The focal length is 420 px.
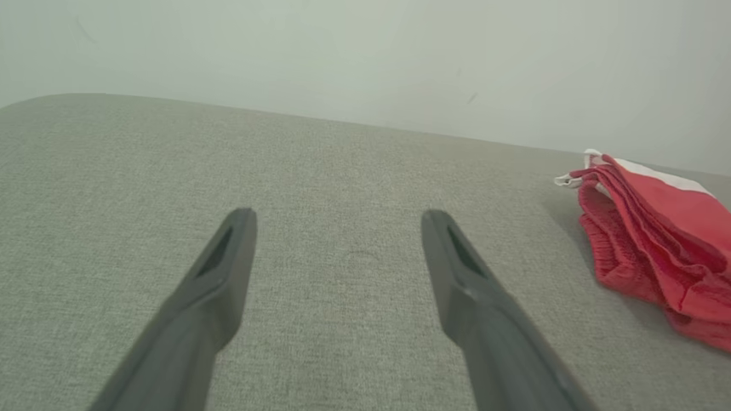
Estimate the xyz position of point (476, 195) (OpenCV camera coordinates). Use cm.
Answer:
(9.3, -0.9, 35.8)

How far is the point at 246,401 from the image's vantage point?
18.3cm

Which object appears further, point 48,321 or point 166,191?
point 166,191

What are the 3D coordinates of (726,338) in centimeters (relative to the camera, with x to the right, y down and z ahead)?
(21.2, 7.8, 25.3)

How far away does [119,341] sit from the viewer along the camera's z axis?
0.190 metres

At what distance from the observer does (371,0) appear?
1.904ft

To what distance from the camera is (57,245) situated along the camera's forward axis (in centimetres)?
22.9

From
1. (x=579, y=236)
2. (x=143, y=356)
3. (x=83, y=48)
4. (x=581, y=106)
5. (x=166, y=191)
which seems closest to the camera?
(x=143, y=356)

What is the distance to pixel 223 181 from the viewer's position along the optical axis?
309 mm

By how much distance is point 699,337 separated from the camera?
0.259m

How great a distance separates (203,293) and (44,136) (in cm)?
36.6

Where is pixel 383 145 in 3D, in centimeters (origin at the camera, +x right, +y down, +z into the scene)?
(1.8, -6.1, 41.9)

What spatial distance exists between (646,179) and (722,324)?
4.46 inches

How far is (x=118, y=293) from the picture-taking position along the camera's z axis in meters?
0.210

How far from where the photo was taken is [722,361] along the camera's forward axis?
0.258 metres

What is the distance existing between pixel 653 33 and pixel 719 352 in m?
0.560

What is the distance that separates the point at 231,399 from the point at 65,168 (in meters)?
0.236

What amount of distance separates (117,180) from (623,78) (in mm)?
729

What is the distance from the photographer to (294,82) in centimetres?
62.9

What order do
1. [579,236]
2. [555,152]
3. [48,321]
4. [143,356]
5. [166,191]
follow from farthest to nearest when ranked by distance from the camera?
1. [555,152]
2. [579,236]
3. [166,191]
4. [48,321]
5. [143,356]

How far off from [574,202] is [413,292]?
0.211 metres

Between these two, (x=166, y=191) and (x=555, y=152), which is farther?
(x=555, y=152)
